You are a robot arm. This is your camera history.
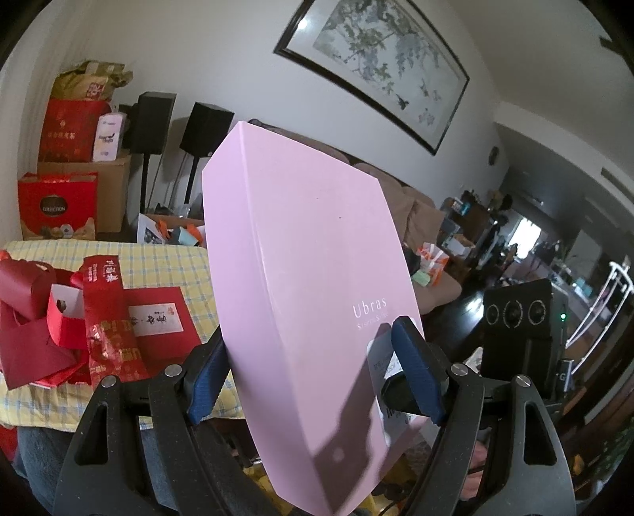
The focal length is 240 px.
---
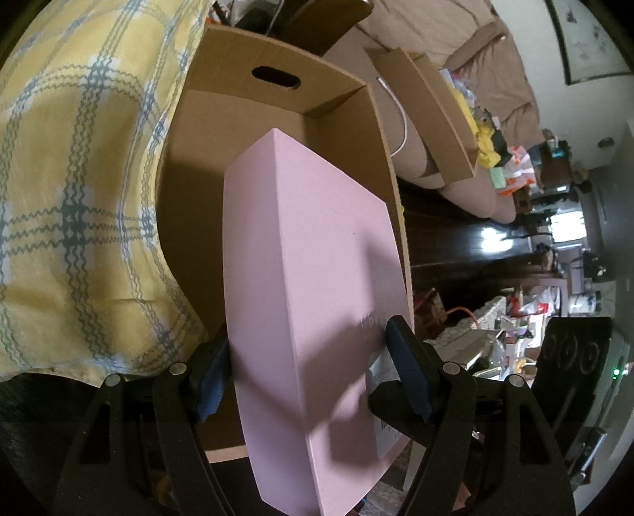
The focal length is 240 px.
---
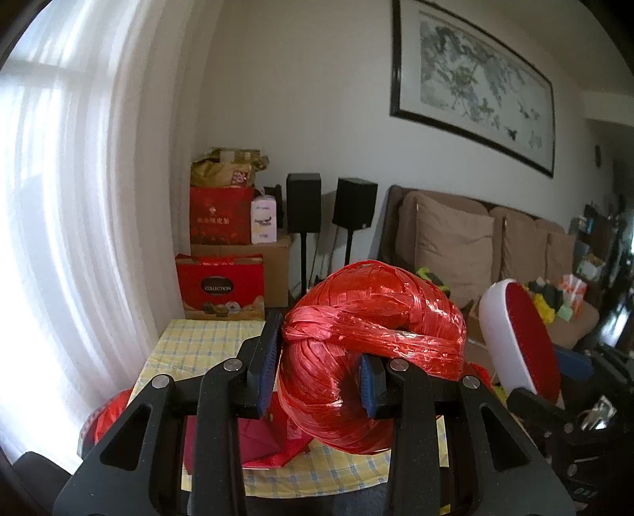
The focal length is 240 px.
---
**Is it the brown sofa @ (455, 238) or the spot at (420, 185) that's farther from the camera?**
the spot at (420, 185)

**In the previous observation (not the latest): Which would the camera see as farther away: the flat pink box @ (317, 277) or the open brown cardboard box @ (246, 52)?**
the open brown cardboard box

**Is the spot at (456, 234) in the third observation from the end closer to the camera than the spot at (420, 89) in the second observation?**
no

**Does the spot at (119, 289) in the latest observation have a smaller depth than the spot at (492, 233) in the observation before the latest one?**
yes

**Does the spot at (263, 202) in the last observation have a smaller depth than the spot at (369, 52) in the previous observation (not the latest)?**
no

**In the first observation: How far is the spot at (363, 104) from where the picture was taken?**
about 4 ft

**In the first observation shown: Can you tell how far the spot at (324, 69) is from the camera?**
about 4 ft

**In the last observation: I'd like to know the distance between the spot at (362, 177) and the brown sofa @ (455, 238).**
about 2 ft

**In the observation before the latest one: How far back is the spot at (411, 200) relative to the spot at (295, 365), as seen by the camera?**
about 4 ft

